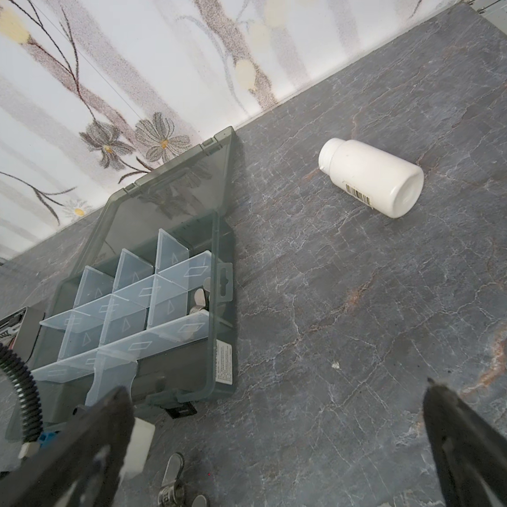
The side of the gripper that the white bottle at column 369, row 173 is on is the right.
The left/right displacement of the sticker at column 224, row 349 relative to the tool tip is 0.049 m to the left.
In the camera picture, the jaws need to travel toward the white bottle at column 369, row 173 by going up.
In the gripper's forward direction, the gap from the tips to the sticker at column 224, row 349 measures 0.150 m.
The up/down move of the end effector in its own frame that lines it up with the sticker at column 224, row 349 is 0.132 m down.
